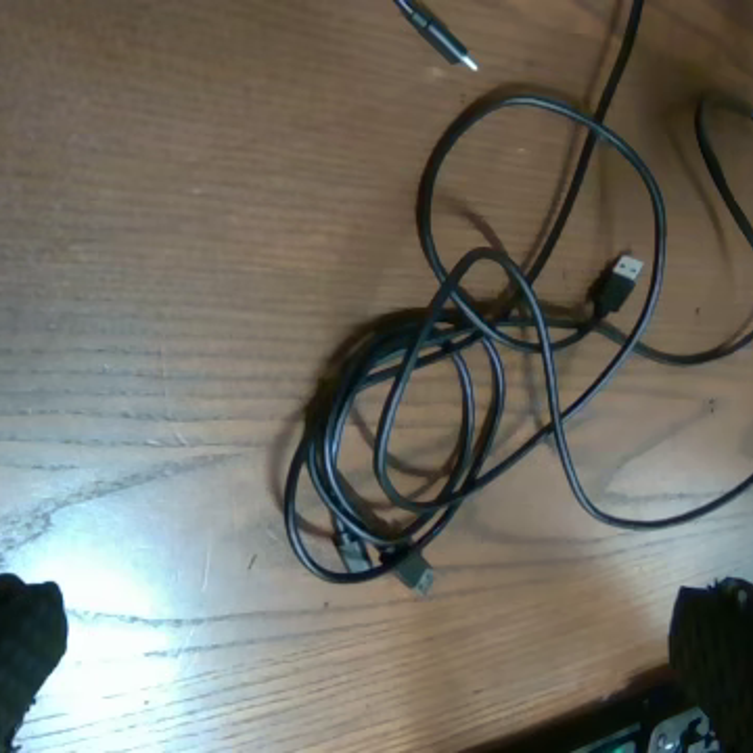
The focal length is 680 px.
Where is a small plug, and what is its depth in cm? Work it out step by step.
Pixel: (609, 291)
Endpoints: (594, 311), (635, 260)
Size in pixels = sqrt((635 - 594)^2 + (311 - 260)^2) = 65 px
Physical size: about 3.3 cm
Distance = focal length * physical size / size in pixels = 680 * 3.3 / 65 = 34.5 cm
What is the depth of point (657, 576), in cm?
43.7
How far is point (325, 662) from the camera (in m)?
0.317
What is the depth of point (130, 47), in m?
0.213
